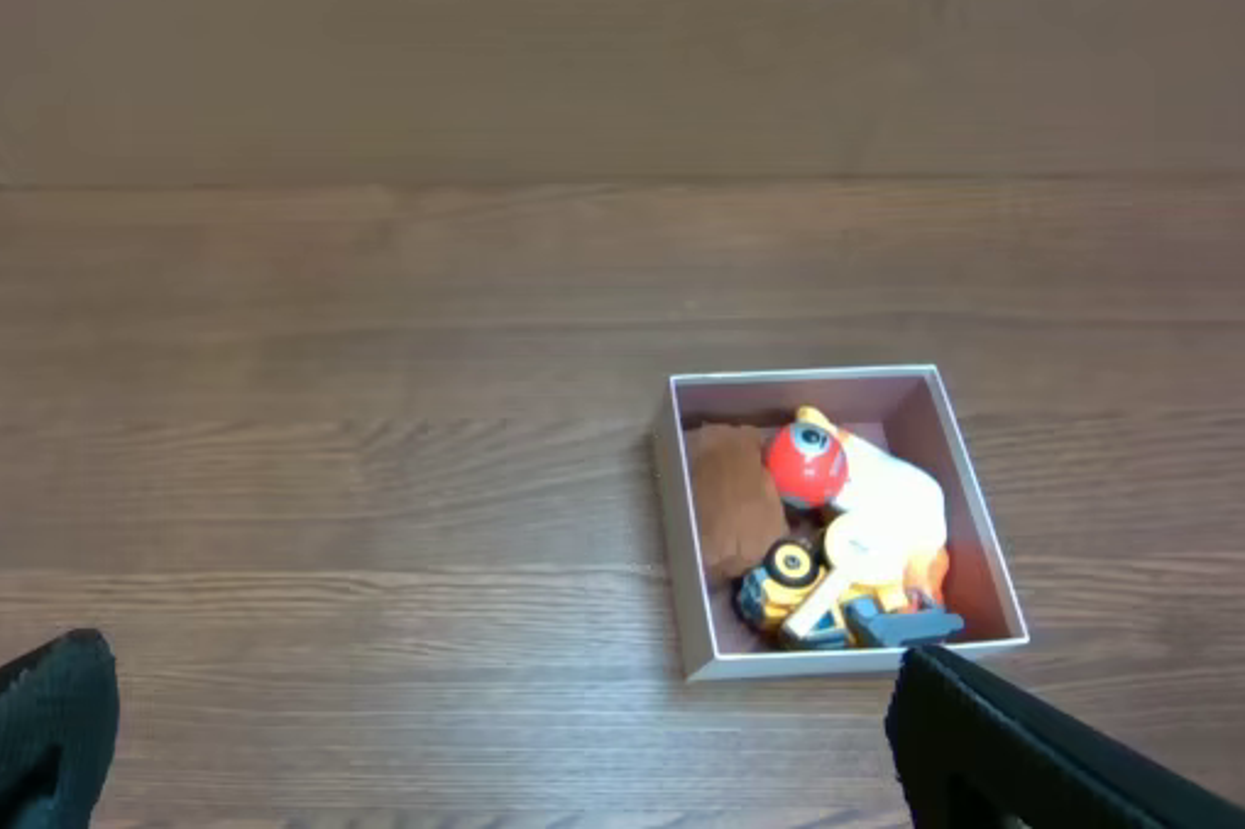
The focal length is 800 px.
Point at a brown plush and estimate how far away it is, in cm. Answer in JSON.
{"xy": [742, 524], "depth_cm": 52.2}
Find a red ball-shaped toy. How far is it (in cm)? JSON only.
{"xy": [808, 465], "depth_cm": 53.3}
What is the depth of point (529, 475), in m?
0.618
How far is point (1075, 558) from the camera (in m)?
0.588
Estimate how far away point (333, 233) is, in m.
0.729
